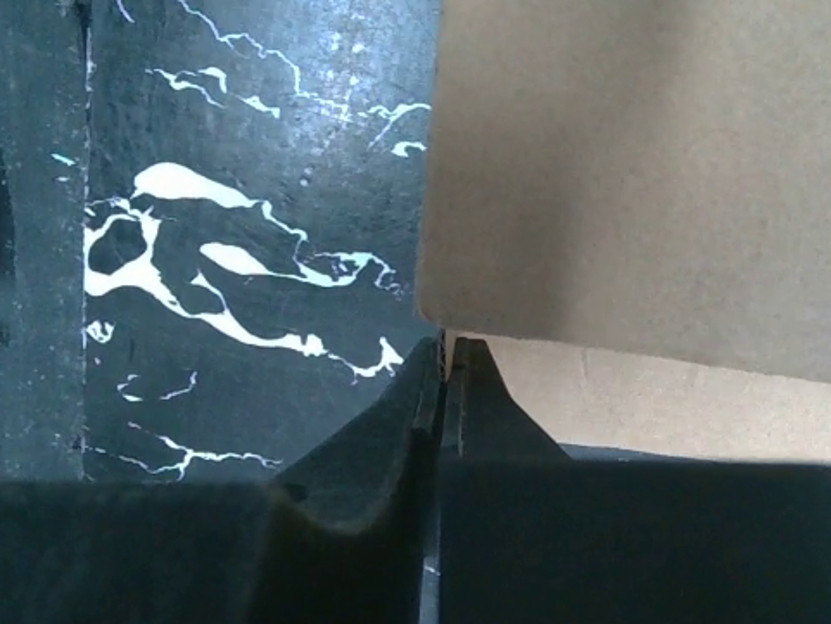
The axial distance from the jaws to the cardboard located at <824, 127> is 0.026 m.
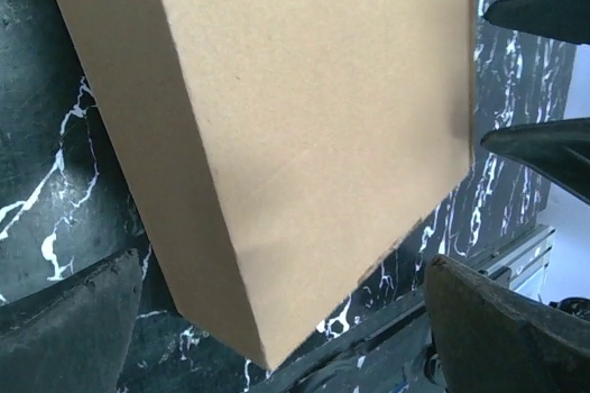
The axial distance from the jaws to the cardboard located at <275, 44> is 0.057 m.
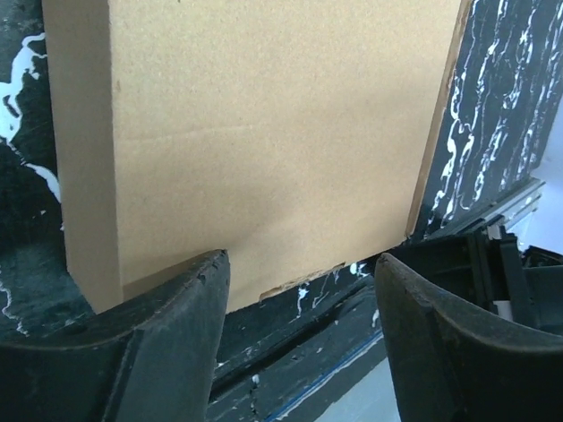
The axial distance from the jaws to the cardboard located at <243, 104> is 0.032 m.
